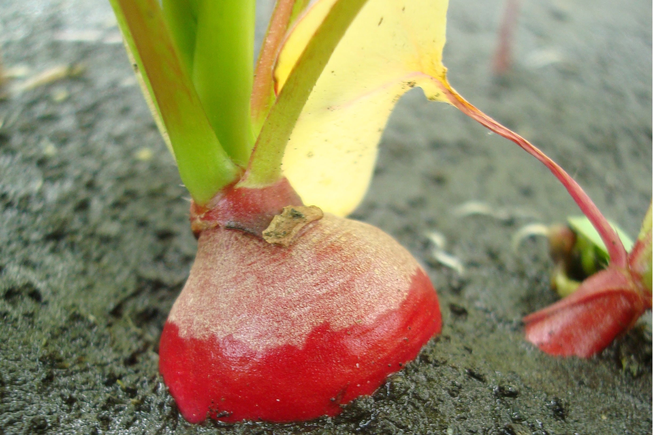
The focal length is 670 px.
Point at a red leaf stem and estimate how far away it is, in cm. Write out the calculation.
Location: (554, 169)
Edge pixels: (438, 81), (626, 254)
Size in pixels = √((626 − 438)² + (254 − 81)²) = 255 px
Real size ≈ 2.9 cm
Depth = focal length × real size / size in pixels = 670 × 2.9 / 255 = 7.6 cm
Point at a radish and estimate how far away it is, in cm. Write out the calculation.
Location: (292, 321)
Edge pixels: (159, 360), (430, 282)
Size in pixels = √((430 − 159)² + (360 − 282)²) = 282 px
Real size ≈ 3.0 cm
Depth = focal length × real size / size in pixels = 670 × 3.0 / 282 = 7.1 cm
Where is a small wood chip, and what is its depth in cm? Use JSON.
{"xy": [290, 224], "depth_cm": 7.4}
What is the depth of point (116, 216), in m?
0.10
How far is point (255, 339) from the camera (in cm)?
6.9
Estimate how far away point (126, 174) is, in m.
0.11
